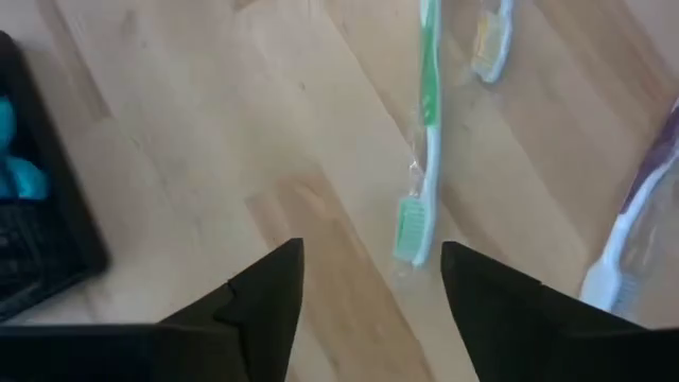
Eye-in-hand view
Prompt: What left-right shift would put the TCP in line with the toothbrush at [609, 285]? Tell me briefly.
Response: 13.8 cm to the right.

Prompt: How far forward must the end effector still travel before its fingertips draw even with the toothbrush at [609, 285]? Tell me briefly.
Response: 6.4 cm ahead.

